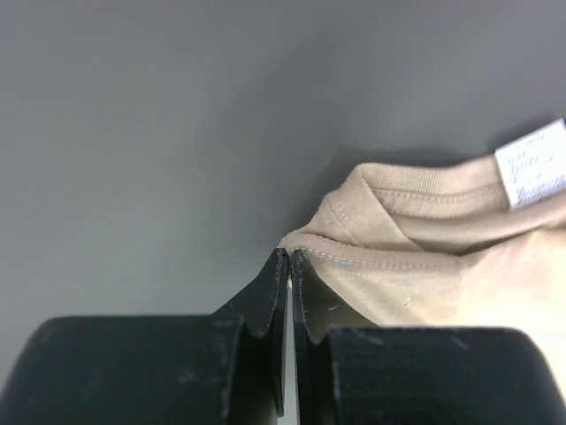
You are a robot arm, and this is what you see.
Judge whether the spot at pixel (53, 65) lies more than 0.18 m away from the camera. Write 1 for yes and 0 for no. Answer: 0
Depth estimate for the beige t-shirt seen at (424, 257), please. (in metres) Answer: 0.142 m
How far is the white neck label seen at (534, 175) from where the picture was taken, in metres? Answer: 0.139 m
